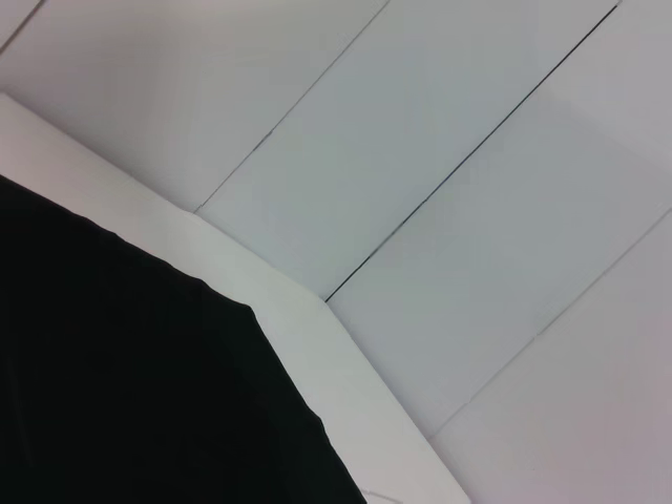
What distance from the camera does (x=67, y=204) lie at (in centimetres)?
69.8

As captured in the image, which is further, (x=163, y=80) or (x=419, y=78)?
(x=419, y=78)

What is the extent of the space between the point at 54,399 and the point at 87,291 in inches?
6.38

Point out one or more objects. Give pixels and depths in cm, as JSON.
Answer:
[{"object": "black shirt", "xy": [127, 390], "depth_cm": 49.0}, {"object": "table", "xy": [316, 358], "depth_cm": 96.8}]

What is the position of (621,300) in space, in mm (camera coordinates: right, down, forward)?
(465, 70, 1028)

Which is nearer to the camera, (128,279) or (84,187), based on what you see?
(128,279)

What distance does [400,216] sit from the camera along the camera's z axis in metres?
1.315

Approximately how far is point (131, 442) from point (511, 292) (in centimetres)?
83.5

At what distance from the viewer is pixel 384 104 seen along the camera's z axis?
1.128m

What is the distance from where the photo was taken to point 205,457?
0.500 m

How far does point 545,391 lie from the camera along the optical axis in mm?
1038

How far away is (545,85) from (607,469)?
72.3 cm

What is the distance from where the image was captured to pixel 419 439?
1064 mm

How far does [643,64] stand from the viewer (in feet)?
3.809

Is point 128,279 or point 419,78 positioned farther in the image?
point 419,78

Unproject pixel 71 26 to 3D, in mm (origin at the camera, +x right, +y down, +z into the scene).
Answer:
(-328, -294, 825)

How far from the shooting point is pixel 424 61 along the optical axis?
1.110m

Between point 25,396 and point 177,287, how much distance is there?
13.31 inches
